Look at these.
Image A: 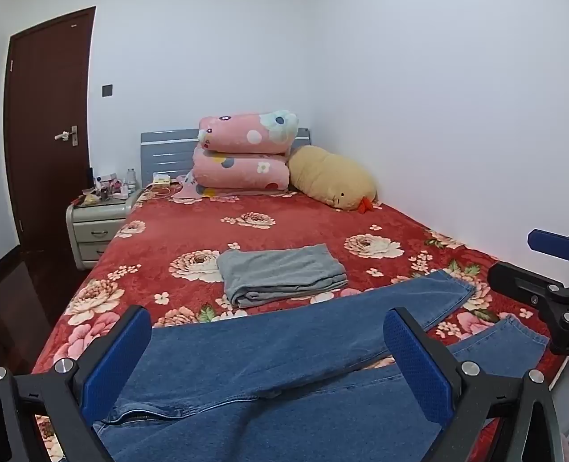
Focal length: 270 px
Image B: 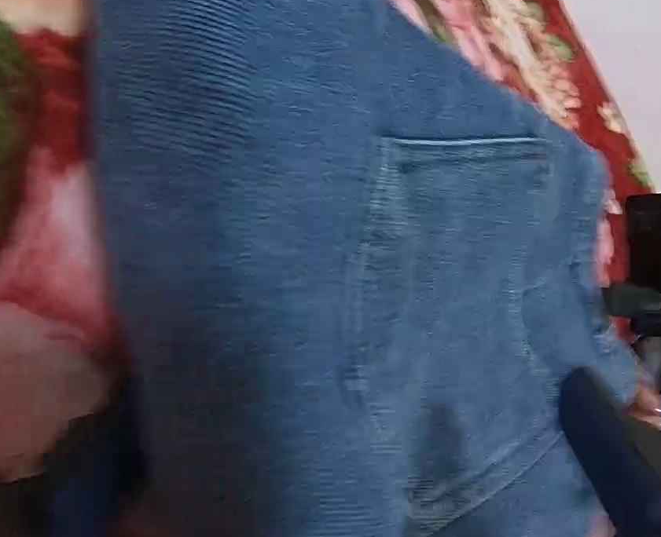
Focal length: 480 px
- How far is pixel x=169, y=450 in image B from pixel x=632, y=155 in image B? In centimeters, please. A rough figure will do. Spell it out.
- seventy-three centimetres
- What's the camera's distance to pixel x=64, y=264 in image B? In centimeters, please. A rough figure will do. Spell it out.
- nine centimetres
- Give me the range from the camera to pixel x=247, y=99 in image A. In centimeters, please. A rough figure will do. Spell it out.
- one hundred eighty-seven centimetres
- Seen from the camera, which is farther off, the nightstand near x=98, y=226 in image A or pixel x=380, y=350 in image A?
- the nightstand near x=98, y=226 in image A
